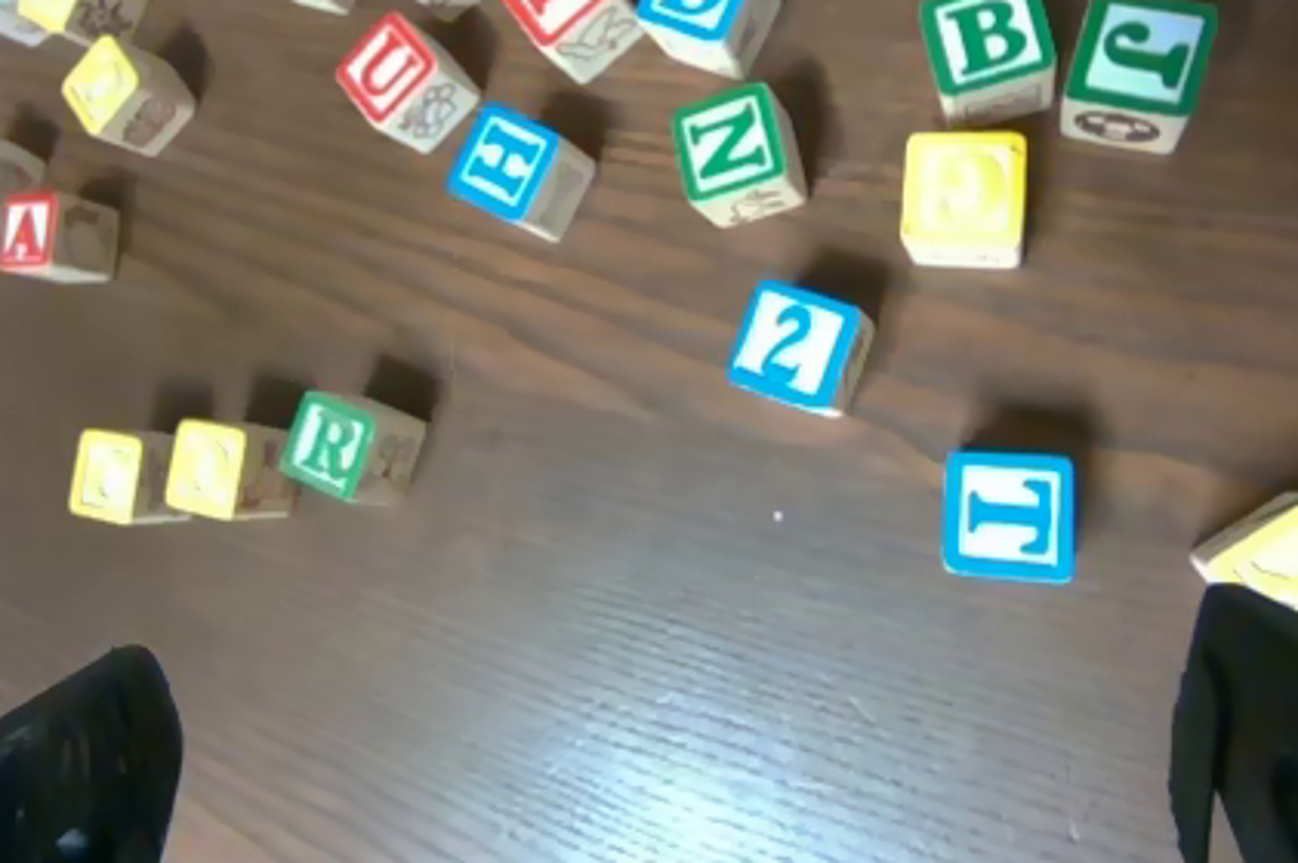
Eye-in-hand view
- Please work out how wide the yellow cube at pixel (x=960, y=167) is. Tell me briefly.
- Best guess: 2.9 cm.
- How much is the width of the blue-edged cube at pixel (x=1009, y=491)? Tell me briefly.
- I'd put it at 3.0 cm.
